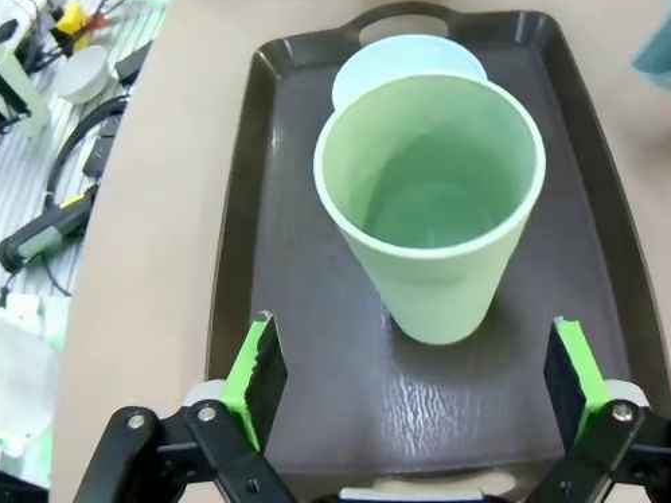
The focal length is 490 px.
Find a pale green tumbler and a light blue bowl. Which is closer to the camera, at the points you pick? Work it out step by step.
Pale green tumbler: at (430, 166), depth ~ 24.5 cm
Light blue bowl: at (394, 58), depth ~ 35.9 cm
Comparison: 24.5 < 35.9
Answer: pale green tumbler
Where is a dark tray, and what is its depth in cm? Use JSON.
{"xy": [377, 402], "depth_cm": 28.0}
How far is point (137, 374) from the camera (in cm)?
30.3
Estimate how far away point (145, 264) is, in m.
0.352
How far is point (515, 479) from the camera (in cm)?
24.0
